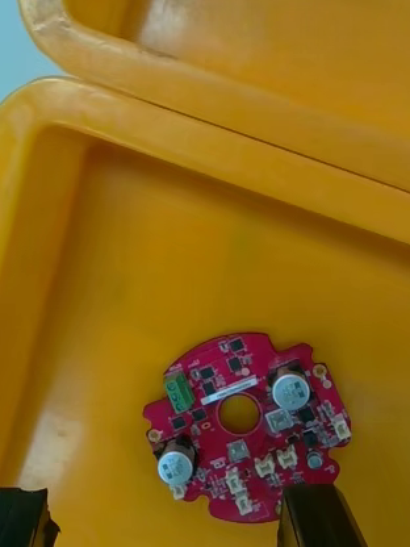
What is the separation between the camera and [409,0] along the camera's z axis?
0.210 metres

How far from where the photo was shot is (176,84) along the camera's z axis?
158mm

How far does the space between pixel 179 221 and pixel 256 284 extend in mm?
46

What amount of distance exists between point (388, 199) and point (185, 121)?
68 mm

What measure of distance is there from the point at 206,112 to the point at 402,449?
0.633 ft

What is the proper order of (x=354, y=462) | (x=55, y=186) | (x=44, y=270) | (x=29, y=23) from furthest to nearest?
(x=354, y=462) → (x=44, y=270) → (x=55, y=186) → (x=29, y=23)

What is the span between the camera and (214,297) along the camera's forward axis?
0.241m

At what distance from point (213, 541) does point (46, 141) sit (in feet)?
0.722

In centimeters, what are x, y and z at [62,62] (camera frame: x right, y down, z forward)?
(-4.4, -6.5, 15.6)

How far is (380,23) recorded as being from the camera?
0.212 m

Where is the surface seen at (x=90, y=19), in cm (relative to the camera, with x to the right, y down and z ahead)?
(-4.0, -8.8, 17.5)

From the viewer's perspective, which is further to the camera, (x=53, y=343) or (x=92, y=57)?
(x=53, y=343)

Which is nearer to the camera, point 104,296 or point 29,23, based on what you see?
point 29,23

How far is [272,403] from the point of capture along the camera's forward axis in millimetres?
244

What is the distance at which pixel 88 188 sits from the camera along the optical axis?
0.756 feet

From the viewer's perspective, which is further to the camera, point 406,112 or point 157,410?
point 157,410

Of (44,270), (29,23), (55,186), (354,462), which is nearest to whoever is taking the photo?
(29,23)

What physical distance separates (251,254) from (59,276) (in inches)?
3.54

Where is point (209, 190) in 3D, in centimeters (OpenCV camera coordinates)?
(0.2, -3.7, 23.0)

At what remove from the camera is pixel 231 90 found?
15.9 cm

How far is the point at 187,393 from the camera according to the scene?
239mm

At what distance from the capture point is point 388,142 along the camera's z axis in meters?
0.164

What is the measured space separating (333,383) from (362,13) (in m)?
0.159
